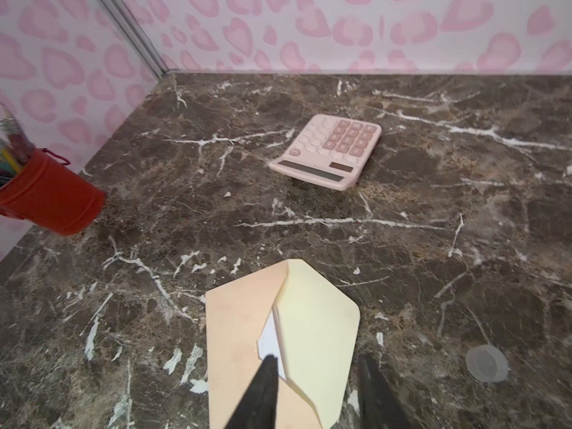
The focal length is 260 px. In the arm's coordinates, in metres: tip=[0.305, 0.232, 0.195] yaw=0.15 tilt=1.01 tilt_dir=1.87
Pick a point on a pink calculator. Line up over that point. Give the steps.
Pink calculator: at (324, 158)
Where the gripper would land: (358, 355)
Gap right in the picture ≈ -0.026 m
Gap up in the picture ≈ 0.227 m
Picture right, in the arm's axes = (cos(yaw), sin(yaw)) = (cos(0.15), sin(0.15)) = (0.989, 0.149)
Picture up, in the arm's axes = (-sin(yaw), cos(yaw)) = (-0.149, 0.989)
Move = gap right * picture right + gap up * picture up = -0.026 * (0.989, 0.149) + 0.227 * (-0.149, 0.989) = (-0.060, 0.221) m
Goal = tip + move = (0.305, 0.232) + (-0.060, 0.221) = (0.245, 0.453) m
Length of the move = sqrt((-0.060)^2 + 0.221^2) = 0.229 m
Lined up before the move (within 0.02 m)? 0.229 >= 0.02, so no
